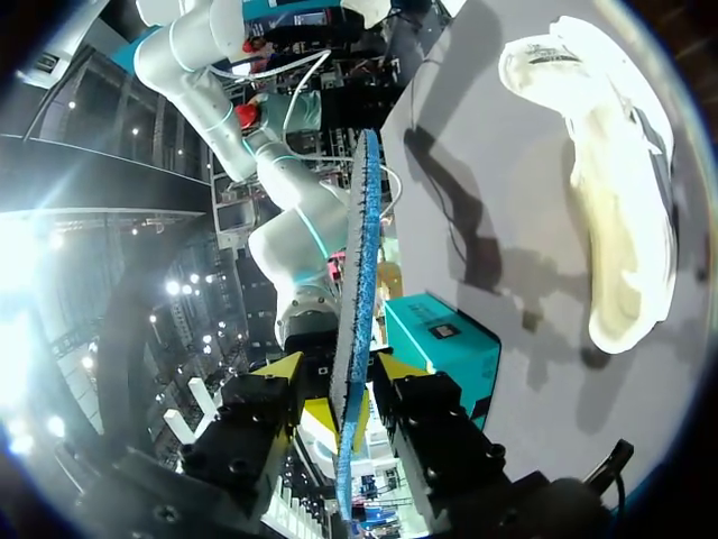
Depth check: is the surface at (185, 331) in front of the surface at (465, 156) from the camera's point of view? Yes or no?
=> No.
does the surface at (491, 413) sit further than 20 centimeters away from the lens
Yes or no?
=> Yes.
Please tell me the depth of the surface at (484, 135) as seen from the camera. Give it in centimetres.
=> 30.4 centimeters.
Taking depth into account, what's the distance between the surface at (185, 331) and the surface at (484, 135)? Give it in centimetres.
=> 630.5 centimeters.
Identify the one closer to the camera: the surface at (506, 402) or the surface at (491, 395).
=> The surface at (506, 402).
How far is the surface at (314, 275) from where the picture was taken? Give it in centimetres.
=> 35.4 centimeters.
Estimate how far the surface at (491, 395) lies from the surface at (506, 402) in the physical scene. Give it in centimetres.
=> 5.1 centimeters.
